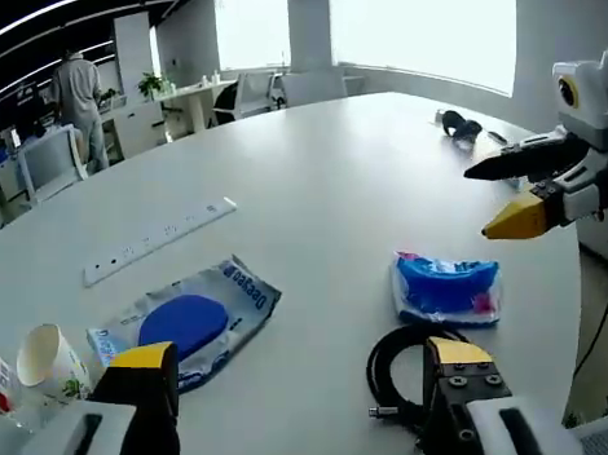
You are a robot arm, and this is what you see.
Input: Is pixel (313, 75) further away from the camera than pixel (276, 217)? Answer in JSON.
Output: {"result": true}
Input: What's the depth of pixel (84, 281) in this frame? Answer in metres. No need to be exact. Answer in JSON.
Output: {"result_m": 0.32}
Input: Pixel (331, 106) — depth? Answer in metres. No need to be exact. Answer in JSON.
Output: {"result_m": 1.17}
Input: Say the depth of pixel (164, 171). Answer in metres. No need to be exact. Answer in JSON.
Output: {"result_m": 0.65}
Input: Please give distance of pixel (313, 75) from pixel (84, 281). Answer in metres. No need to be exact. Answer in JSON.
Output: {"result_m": 1.50}
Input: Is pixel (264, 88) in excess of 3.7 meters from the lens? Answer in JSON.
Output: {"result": false}
